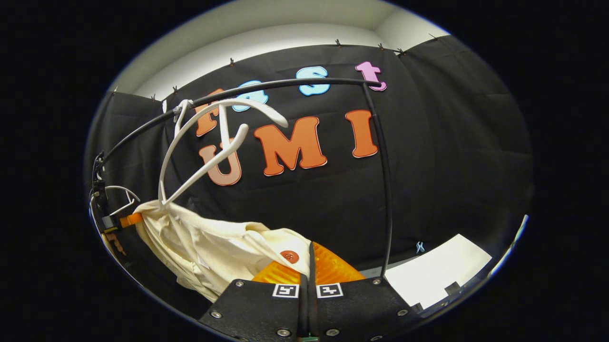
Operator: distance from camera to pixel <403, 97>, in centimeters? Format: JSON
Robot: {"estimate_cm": 75.7}
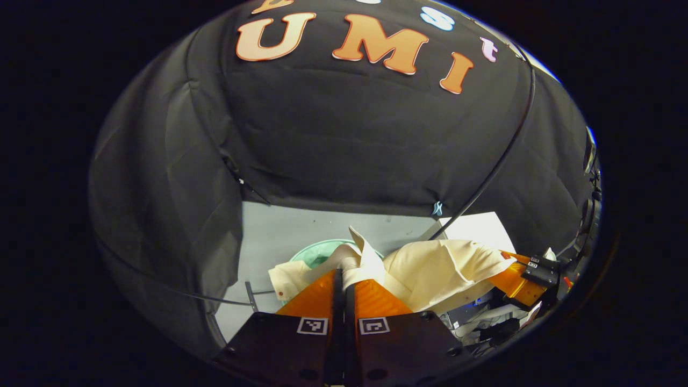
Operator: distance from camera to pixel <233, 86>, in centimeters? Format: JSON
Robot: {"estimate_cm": 48.1}
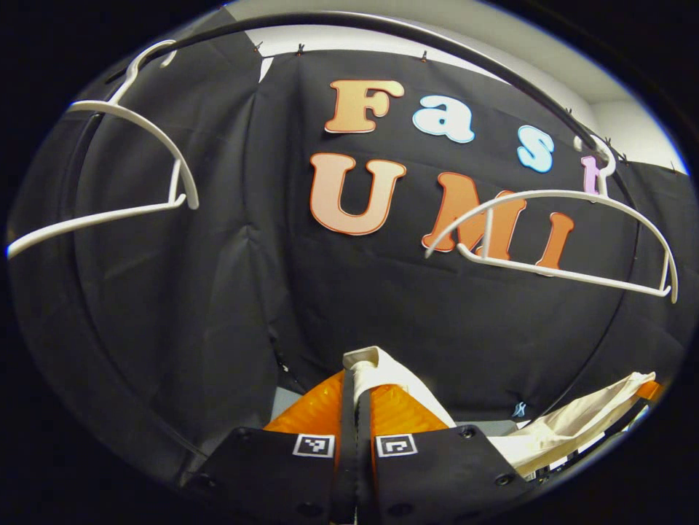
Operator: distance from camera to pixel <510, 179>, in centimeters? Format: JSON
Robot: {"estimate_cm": 64.8}
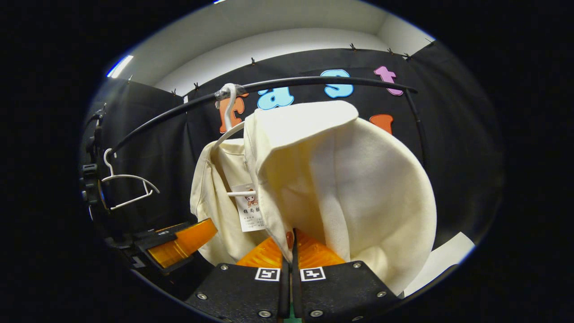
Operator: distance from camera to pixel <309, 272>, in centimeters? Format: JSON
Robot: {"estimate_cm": 6.1}
